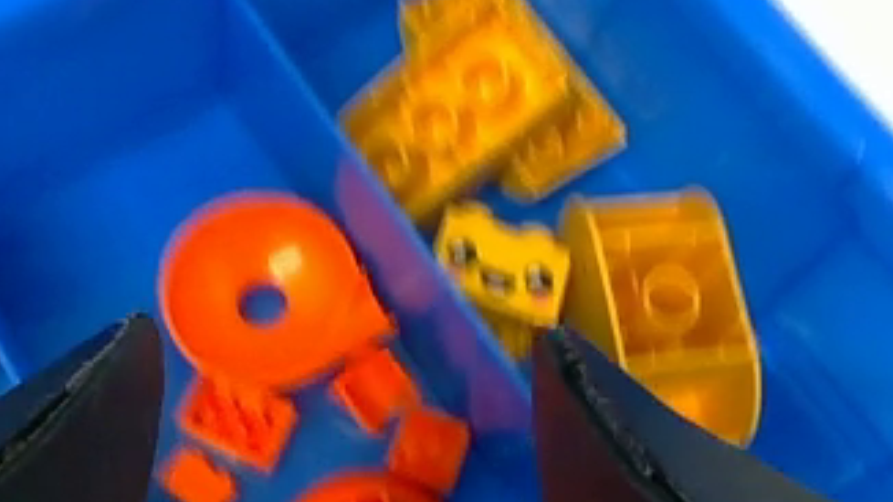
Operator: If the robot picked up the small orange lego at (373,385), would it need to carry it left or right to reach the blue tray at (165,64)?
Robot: left
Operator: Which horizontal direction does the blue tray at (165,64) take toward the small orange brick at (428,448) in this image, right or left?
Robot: right
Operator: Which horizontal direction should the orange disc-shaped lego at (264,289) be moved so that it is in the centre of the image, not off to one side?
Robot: right
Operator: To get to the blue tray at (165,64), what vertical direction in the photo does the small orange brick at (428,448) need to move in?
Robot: up
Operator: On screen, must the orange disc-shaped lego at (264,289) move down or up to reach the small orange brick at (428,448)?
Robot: down
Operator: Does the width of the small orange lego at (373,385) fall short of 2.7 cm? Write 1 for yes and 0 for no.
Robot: 1
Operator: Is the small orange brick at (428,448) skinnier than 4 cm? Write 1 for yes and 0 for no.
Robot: 1
